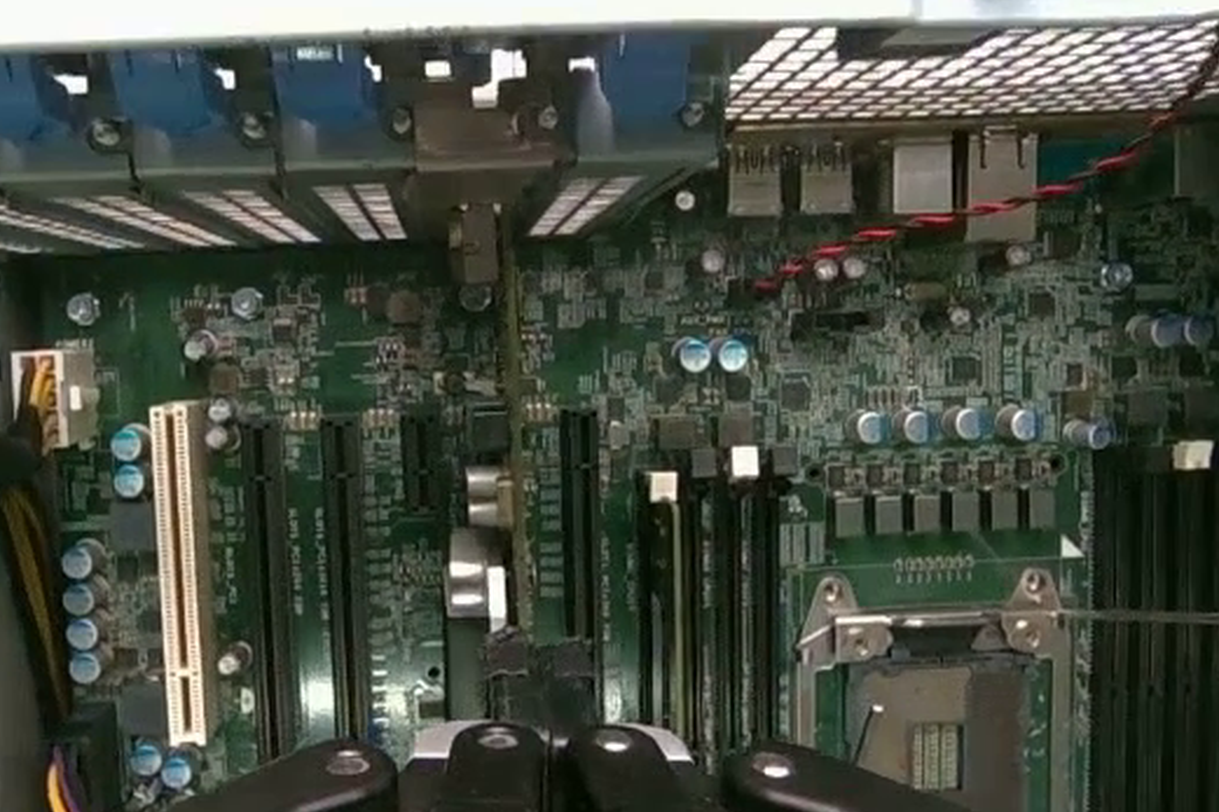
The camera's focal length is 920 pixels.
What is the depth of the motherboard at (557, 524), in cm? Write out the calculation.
Physical size: about 27.5 cm
Opposite edges: (64, 545), (1099, 501)
Size in the image = sqrt((1099 - 64)^2 + (545 - 501)^2) = 1036 px
Depth = focal length * physical size / size in the image = 920 * 27.5 / 1036 = 24.4 cm
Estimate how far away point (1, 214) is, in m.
0.156
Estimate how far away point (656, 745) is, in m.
0.112
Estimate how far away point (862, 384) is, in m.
0.242
